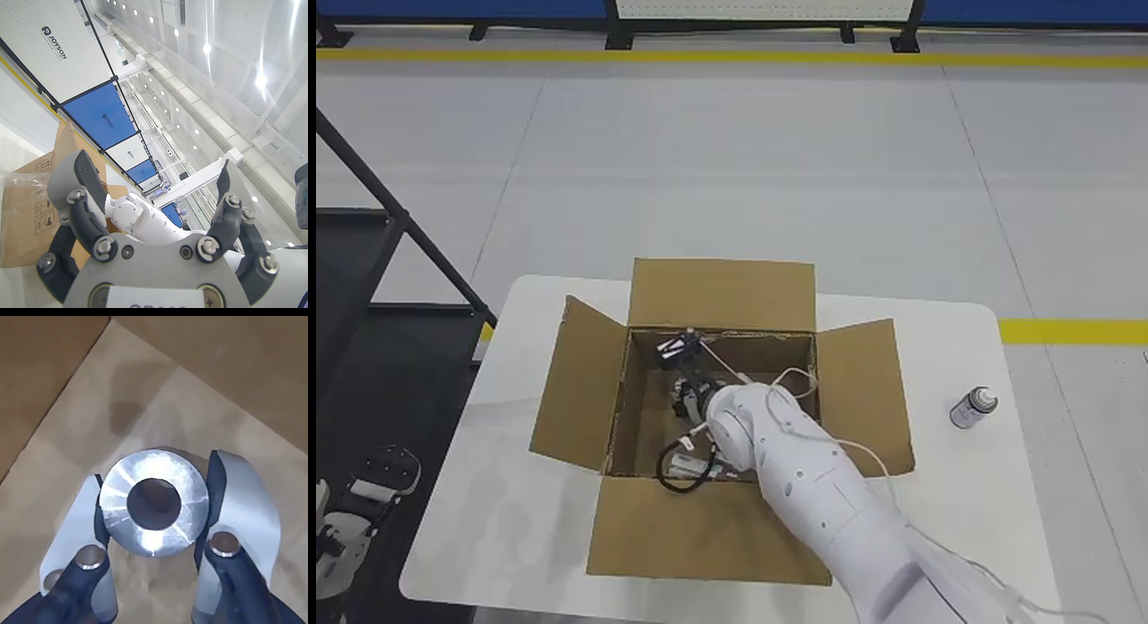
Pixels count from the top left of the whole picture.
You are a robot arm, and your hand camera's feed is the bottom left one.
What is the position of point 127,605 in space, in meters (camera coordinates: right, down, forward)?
(-0.016, 0.082, 0.189)

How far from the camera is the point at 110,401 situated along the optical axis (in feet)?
0.622

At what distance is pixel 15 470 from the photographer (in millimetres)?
200

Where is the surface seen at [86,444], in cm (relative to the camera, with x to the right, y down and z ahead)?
(-4.1, -1.3, 19.1)

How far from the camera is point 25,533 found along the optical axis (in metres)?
0.199

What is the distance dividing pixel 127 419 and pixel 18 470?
7.6 centimetres

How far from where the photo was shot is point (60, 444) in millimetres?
194

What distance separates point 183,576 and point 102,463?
0.082 meters

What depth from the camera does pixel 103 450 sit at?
0.622 feet

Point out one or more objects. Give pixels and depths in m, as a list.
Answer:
- tube (183, 518): 0.116 m

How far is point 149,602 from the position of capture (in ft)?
0.612

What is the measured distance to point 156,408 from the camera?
0.610 feet

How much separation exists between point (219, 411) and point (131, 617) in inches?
5.18

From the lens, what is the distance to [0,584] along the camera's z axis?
0.665 feet
